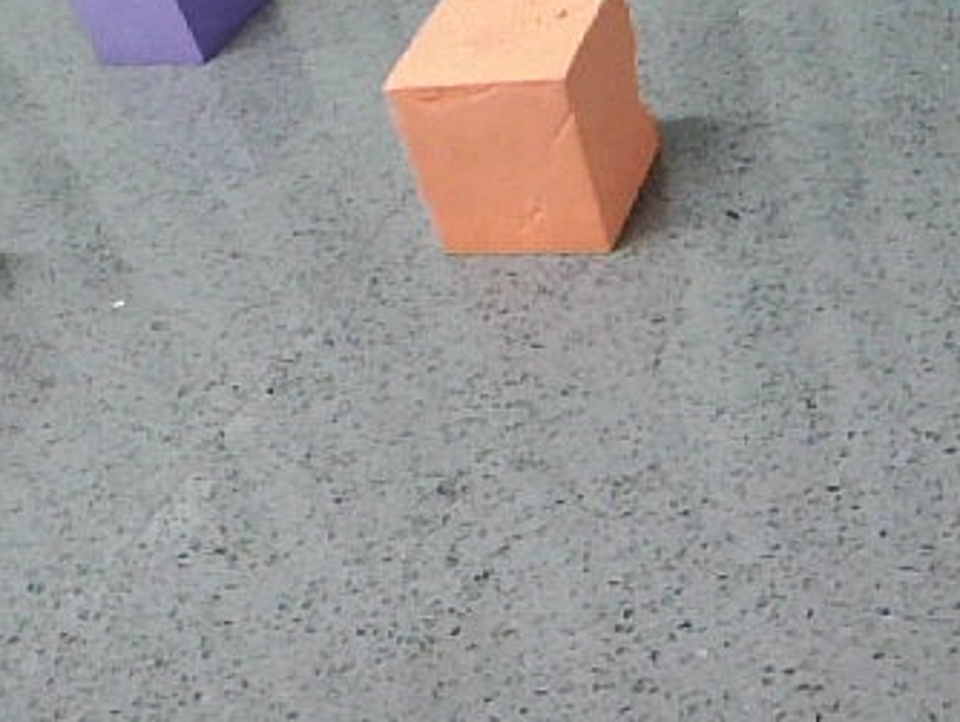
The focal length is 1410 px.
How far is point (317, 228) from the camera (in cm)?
49.3
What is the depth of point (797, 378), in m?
0.382
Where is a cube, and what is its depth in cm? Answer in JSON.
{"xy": [524, 125], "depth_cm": 41.8}
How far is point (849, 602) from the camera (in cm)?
32.4
